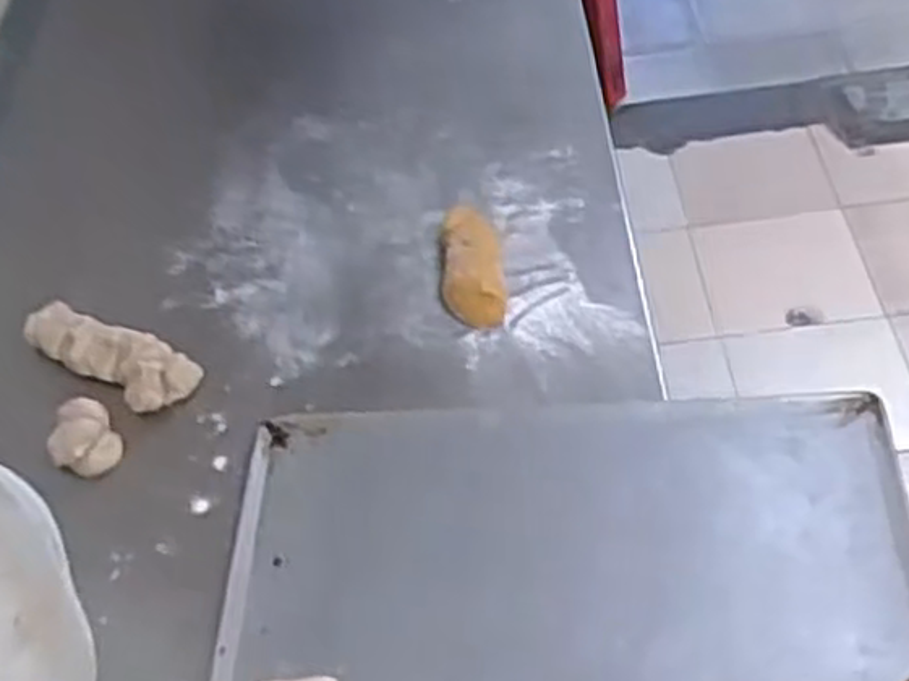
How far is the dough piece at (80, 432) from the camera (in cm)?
84.0
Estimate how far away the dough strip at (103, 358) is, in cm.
88.8
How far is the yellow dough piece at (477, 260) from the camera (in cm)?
91.4
